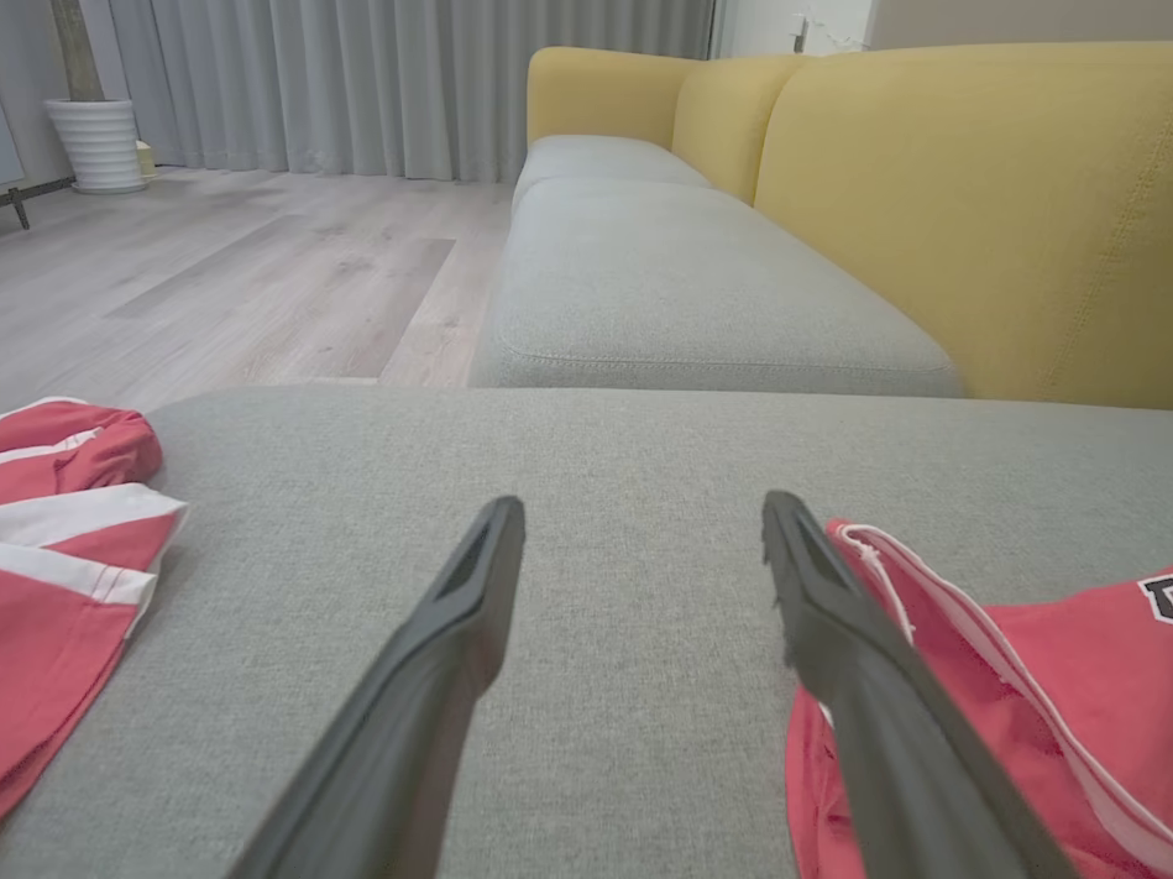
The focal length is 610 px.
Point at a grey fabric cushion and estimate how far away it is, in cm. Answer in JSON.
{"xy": [664, 293], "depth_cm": 71.2}
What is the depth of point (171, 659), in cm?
23.0
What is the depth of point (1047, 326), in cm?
64.6
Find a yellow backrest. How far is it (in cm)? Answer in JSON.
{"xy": [1087, 197], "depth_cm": 59.1}
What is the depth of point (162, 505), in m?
0.268
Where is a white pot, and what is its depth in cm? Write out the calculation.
Location: (92, 123)
Edges: (66, 150), (136, 138)
Apparent size = √((136 − 66)² + (150 − 138)²) = 71 px
Actual size ≈ 28.4 cm
Depth = focal length × actual size ÷ apparent size = 610 × 28.4 ÷ 71 = 244.0 cm
